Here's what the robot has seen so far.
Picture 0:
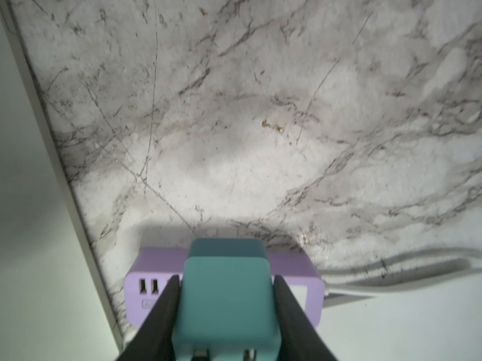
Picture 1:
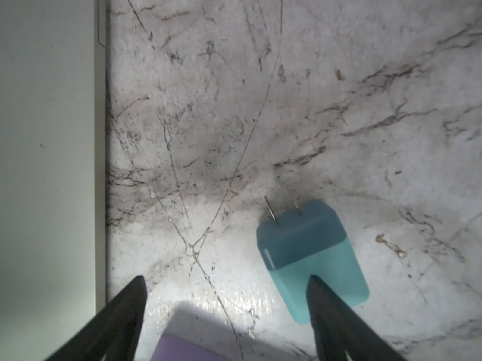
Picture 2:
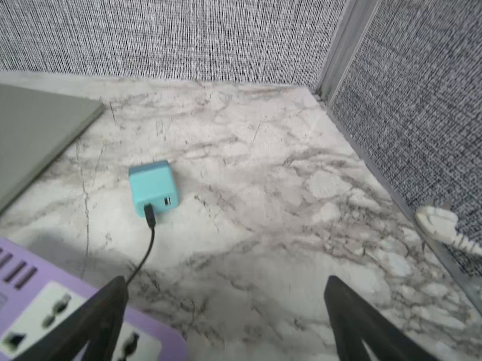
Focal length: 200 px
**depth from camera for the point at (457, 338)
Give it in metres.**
0.174

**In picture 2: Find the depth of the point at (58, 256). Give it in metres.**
0.159

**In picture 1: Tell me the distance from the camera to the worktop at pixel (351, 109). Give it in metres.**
0.114

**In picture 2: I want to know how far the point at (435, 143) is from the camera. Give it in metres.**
0.291

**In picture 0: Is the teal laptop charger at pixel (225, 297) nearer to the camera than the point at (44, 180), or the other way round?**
teal laptop charger at pixel (225, 297)

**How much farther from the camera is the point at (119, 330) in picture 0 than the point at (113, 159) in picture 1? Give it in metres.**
0.069

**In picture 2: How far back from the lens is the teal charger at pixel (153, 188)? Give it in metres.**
0.183

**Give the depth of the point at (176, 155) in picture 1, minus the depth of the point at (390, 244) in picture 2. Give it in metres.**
-0.097

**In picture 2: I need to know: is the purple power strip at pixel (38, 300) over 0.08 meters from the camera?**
yes

